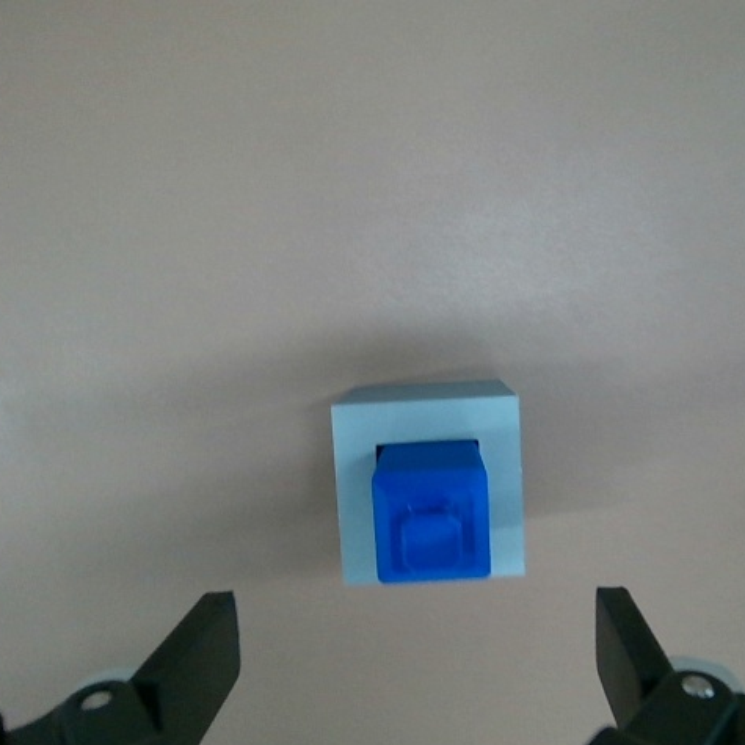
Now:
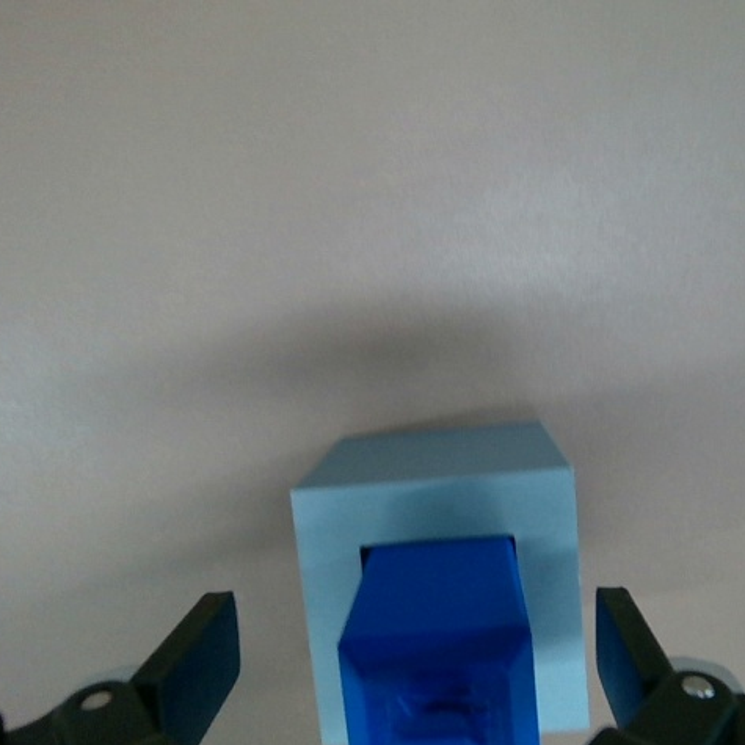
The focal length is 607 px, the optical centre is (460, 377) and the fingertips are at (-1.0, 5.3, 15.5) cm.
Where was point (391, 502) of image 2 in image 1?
[397, 417]
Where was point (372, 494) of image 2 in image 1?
[384, 412]
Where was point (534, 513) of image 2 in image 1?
[492, 425]
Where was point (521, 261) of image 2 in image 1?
[490, 263]
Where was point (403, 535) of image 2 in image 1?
[405, 438]
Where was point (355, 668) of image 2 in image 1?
[382, 489]
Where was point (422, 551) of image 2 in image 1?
[418, 446]
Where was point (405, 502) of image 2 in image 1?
[406, 417]
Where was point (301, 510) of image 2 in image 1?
[338, 420]
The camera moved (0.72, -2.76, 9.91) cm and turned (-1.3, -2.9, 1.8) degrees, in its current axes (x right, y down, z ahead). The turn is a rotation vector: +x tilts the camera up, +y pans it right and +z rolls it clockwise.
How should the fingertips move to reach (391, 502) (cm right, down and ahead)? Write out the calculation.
Same point in image 1: (397, 417)
Lens distortion: small
Corrected for the turn = (397, 417) rotated by (1.3, 2.9, -1.8) degrees = (429, 405)
Disparity in y = 405 − 502 = -97 px
Pixels from centre = 405 − 377 = 28 px
Depth = (focal length × move down − pixels from centre × move ahead) ÷ disparity = (607 × (-2.76) − 28 × 9.91) ÷ (-97) = (-1675.32 − 277.48) ÷ (-97) = -1952.8 ÷ (-97) = 20.1 cm
Right of the camera = (x − centre x) × depth ÷ focal length = (391 − 460) × 20.1 ÷ 607 = -2.3 cm
Down from the camera = (y − centre y) × depth ÷ focal length = (502 − 377) × 20.1 ÷ 607 = 4.1 cm
From the fingertips = (right, down, depth) − fingertips = (-2.3, 4.1, 20.1) − (-1.0, 5.3, 15.5) = (-1.3, -1.2, 4.6) cm
If I closed now, would that point be between the fingertips? no
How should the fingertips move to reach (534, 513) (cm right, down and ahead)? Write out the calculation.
Same point in image 1: (492, 425)
Lens distortion: small
Corrected for the turn = (492, 425) rotated by (1.3, 2.9, -1.8) degrees = (524, 410)
Disparity in y = 410 − 513 = -103 px
Pixels from centre = 410 − 377 = 33 px
Depth = (focal length × move down − pixels from centre × move ahead) ÷ disparity = (607 × (-2.76) − 33 × 9.91) ÷ (-103) = (-1675.32 − 327.03) ÷ (-103) = -2002.35 ÷ (-103) = 19.4 cm
Right of the camera = (x − centre x) × depth ÷ focal length = (534 − 460) × 19.4 ÷ 607 = 2.4 cm
Down from the camera = (y − centre y) × depth ÷ focal length = (513 − 377) × 19.4 ÷ 607 = 4.3 cm
From the fingertips = (right, down, depth) − fingertips = (2.4, 4.3, 19.4) − (-1.0, 5.3, 15.5) = (3.4, -1.0, 3.9) cm
If I closed now, would that point be between the fingertips? no
